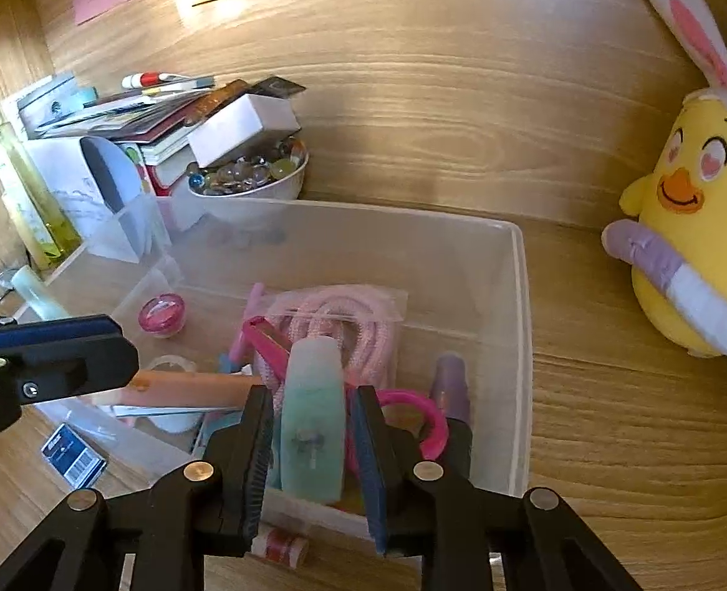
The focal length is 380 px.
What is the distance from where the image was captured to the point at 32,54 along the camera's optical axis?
0.28 metres

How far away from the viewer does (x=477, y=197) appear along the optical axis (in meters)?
0.33

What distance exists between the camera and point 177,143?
0.28 metres

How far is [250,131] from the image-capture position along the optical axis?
10.66 inches

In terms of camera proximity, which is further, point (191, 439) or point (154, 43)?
point (154, 43)

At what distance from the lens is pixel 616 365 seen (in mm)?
207

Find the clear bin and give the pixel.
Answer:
(517, 326)

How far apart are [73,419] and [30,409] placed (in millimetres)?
77

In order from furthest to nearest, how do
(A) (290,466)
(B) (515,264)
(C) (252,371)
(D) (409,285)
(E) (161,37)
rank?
(E) (161,37), (D) (409,285), (C) (252,371), (B) (515,264), (A) (290,466)

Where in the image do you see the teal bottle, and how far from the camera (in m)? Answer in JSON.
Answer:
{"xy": [312, 421], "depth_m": 0.135}

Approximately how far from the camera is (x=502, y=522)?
67mm

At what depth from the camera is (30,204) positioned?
0.25 meters

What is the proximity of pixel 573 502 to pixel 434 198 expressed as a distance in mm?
276

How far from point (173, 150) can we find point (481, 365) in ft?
0.95

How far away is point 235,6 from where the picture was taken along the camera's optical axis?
260 mm

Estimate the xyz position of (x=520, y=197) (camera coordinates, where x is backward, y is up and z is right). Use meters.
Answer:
(-0.319, 0.087, 0.143)

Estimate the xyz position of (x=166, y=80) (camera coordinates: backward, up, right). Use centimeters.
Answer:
(-30.5, 22.1, -18.9)

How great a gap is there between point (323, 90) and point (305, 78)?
19 millimetres

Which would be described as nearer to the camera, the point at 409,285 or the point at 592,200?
the point at 409,285

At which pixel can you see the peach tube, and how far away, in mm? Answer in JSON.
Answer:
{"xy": [197, 389], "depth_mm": 150}
